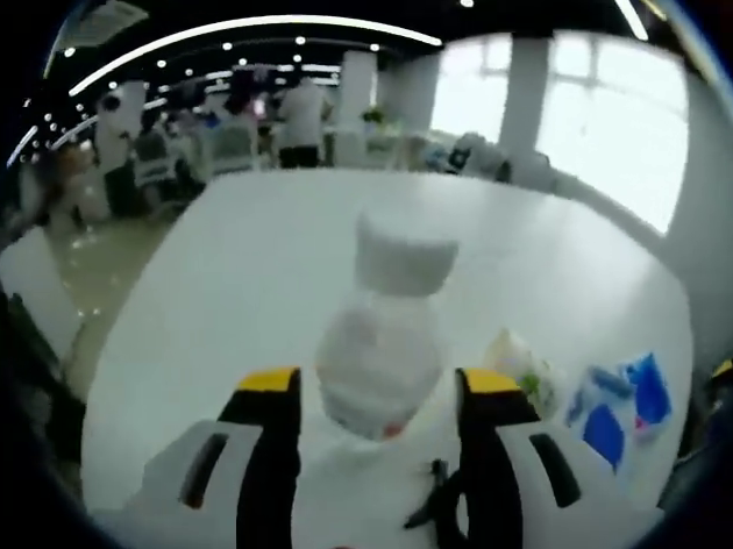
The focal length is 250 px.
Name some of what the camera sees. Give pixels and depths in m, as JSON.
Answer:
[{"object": "bottle", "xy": [384, 344], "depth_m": 0.075}]

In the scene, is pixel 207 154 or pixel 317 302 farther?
pixel 207 154

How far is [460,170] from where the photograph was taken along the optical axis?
6.830 feet

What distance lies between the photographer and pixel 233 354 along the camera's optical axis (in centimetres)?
21.0

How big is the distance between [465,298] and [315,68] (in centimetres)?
584.8

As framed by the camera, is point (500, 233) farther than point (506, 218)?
No

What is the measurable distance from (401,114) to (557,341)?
5.419m

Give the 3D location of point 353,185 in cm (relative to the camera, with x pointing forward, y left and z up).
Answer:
(68.4, 4.0, 25.7)

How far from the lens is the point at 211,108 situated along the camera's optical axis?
6.815 feet

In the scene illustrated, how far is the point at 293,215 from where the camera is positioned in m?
0.474

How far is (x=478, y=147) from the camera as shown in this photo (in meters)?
1.938

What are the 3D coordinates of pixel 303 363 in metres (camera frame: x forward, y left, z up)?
(0.216, 0.060, -0.083)

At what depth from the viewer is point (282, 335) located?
0.787 ft

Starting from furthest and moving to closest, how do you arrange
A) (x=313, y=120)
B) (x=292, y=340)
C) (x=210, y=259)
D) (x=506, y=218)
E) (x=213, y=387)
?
1. (x=313, y=120)
2. (x=506, y=218)
3. (x=210, y=259)
4. (x=292, y=340)
5. (x=213, y=387)

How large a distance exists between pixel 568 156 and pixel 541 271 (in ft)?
7.930

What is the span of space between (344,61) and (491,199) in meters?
5.106

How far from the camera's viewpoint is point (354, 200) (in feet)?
1.889

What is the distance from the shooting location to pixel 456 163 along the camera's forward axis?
7.035ft
